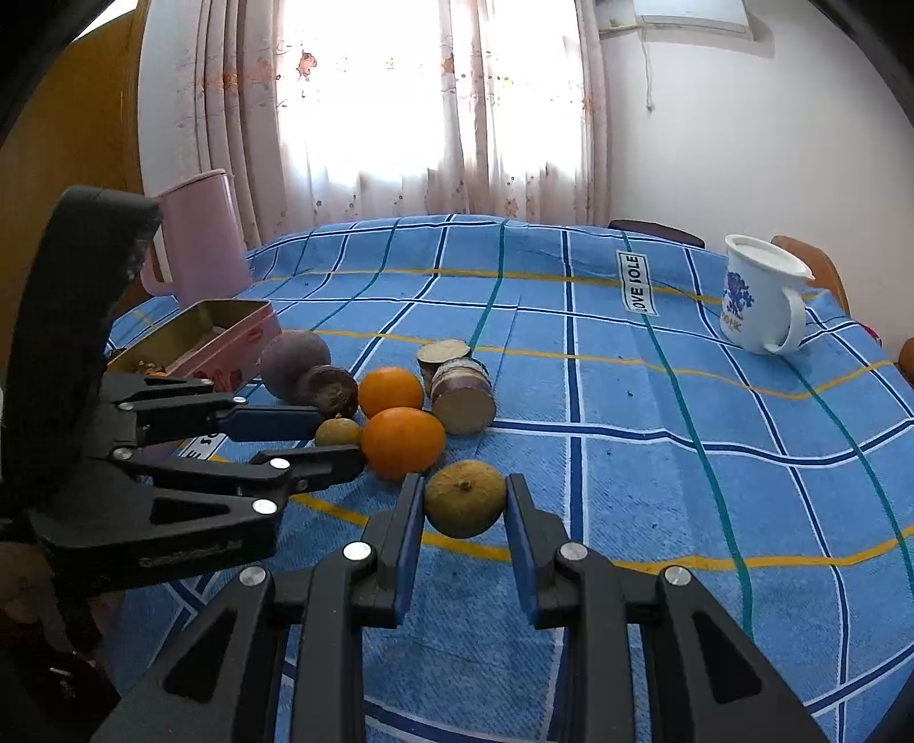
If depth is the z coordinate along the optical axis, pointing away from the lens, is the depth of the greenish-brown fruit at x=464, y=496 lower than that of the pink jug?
yes
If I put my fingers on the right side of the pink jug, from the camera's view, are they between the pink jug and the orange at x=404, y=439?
yes
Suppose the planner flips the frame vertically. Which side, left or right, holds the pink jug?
left
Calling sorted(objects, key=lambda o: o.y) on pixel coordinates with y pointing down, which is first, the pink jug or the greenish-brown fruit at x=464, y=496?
the pink jug
